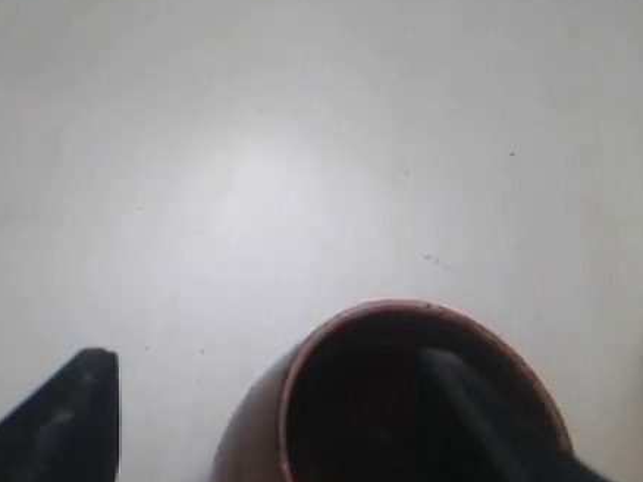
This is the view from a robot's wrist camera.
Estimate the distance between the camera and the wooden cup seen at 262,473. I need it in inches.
5.9

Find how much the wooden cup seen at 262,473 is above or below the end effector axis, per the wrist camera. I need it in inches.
down by 1.2

